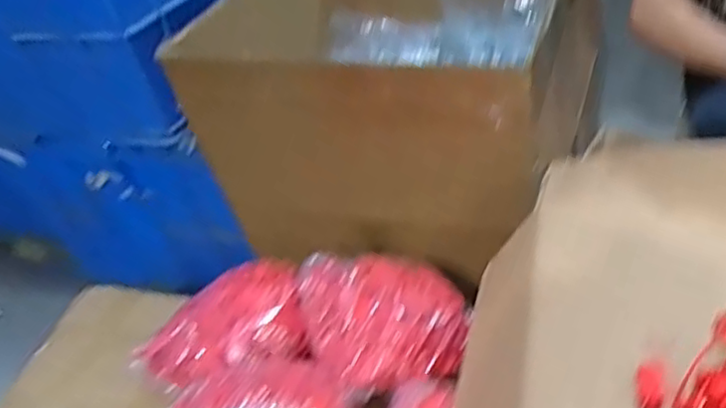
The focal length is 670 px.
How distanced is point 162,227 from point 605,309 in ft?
3.082

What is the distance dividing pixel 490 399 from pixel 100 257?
1.123 metres

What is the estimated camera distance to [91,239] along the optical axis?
1.485m

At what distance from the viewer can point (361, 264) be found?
820 millimetres

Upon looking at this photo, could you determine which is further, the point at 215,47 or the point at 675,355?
the point at 215,47

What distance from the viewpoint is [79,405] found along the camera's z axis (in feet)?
3.040

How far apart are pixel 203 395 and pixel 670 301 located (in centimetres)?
49.1

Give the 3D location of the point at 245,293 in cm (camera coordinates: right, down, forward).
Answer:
(-14.2, 11.2, 86.9)

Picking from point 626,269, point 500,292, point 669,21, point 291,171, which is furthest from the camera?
point 291,171

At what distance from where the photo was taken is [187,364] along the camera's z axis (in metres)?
0.823

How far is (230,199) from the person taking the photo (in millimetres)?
1194

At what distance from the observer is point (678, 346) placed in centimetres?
55.2

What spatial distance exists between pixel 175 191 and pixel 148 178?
1.86 inches

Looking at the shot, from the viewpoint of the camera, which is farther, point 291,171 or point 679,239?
point 291,171

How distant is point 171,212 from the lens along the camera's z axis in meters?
1.287

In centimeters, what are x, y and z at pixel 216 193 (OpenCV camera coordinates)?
(-23.7, -1.5, 118.5)

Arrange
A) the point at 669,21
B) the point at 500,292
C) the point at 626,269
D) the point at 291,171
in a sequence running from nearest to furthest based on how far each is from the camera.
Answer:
1. the point at 626,269
2. the point at 500,292
3. the point at 669,21
4. the point at 291,171

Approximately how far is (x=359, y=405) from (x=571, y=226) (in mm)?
308

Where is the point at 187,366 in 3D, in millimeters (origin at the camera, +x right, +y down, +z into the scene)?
(-200, 192, 824)

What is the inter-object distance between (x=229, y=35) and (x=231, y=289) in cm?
39.3

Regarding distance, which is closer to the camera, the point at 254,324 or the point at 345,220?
the point at 254,324

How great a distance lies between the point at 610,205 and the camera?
0.697 meters

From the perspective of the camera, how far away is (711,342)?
1.775 feet
